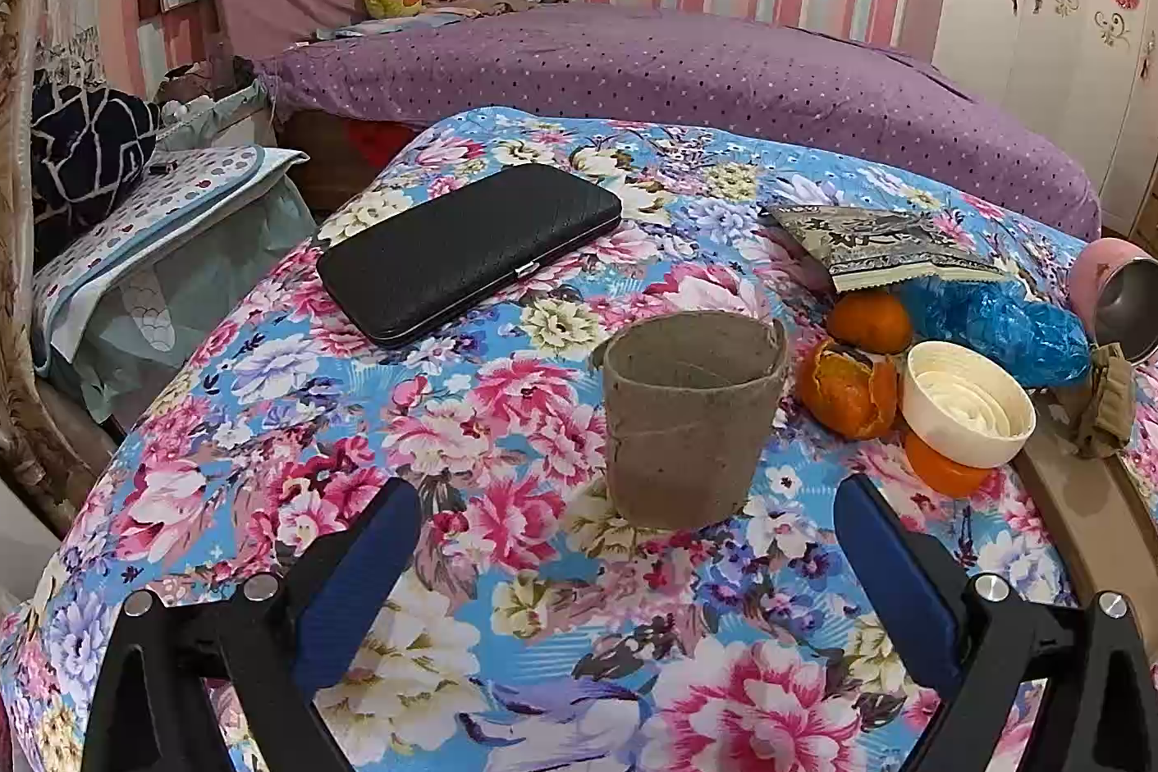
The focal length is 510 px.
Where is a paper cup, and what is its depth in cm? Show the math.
Pixel: (691, 418)
Endpoints: (606, 427), (776, 411)
Apparent size = √((776 - 606)² + (427 - 411)²) = 171 px
Actual size ≈ 4.4 cm
Depth = focal length · actual size / apparent size = 510 · 4.4 / 171 = 13.1 cm
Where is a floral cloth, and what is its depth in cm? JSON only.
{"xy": [625, 681], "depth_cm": 10.8}
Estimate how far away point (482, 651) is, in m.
0.110
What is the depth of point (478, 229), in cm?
23.9
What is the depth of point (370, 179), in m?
1.074
